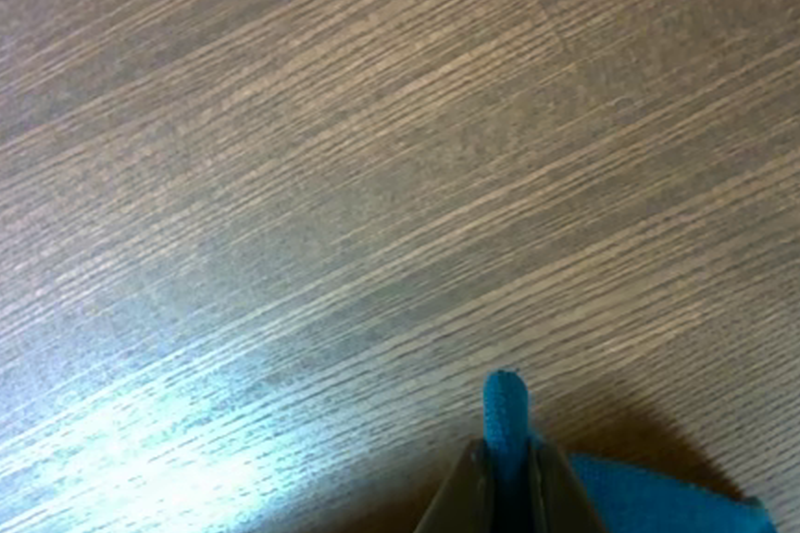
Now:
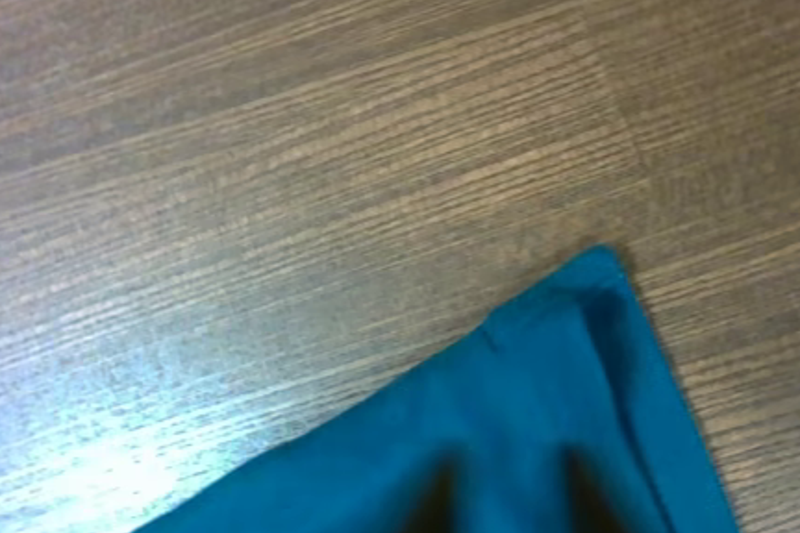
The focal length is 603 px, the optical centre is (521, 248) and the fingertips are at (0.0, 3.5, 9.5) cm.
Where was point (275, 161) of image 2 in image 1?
[227, 103]
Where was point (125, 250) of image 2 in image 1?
[103, 208]
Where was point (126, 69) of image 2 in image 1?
[71, 38]
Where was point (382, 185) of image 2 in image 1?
[331, 109]
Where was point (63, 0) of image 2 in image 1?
out of view
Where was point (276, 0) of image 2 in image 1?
out of view
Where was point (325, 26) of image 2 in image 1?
out of view
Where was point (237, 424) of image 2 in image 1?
[235, 347]
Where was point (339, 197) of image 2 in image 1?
[293, 126]
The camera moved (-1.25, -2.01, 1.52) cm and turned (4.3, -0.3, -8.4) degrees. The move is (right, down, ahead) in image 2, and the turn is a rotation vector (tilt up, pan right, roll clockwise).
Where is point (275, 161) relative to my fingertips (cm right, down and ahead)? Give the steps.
In image 1: (227, 103)
Lens distortion: small
With the camera's turn undone = (227, 103) rotated by (-4.3, 0.3, 8.4) degrees = (257, 110)
Disparity in y = 110 − 161 = -51 px
Pixels from centre = 110 − 248 = -138 px
Depth = (focal length × move down − pixels from centre × move ahead) ÷ disparity = (603 × (-2.01) − (-138) × 1.52) ÷ (-51) = (-1212.03 − (-209.76)) ÷ (-51) = -1002.27 ÷ (-51) = 19.7 cm
Right of the camera = (x − centre x) × depth ÷ focal length = (275 − 521) × 19.7 ÷ 603 = -8.0 cm
Down from the camera = (y − centre y) × depth ÷ focal length = (161 − 248) × 19.7 ÷ 603 = -2.8 cm
From the fingertips = (right, down, depth) − fingertips = (-8.0, -2.8, 19.7) − (0.0, 3.5, 9.5) = (-8.0, -6.3, 10.2) cm
If I closed now, would that point be between the fingertips? no
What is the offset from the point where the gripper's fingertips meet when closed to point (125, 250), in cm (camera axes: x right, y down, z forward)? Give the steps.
In image 1: (103, 208)
Lens distortion: small
With the camera's turn undone = (103, 208) rotated by (-4.3, 0.3, 8.4) degrees = (117, 193)
Disparity in y = 193 − 250 = -57 px
Pixels from centre = 193 − 248 = -55 px
Depth = (focal length × move down − pixels from centre × move ahead) ÷ disparity = (603 × (-2.01) − (-55) × 1.52) ÷ (-57) = (-1212.03 − (-83.6)) ÷ (-57) = -1128.43 ÷ (-57) = 19.8 cm
Right of the camera ≈ -13.2 cm
Down from the camera ≈ 0.1 cm
From the fingertips = (right, down, depth) − fingertips = (-13.2, 0.1, 19.8) − (0.0, 3.5, 9.5) = (-13.2, -3.4, 10.3) cm
If I closed now, would that point be between the fingertips? no
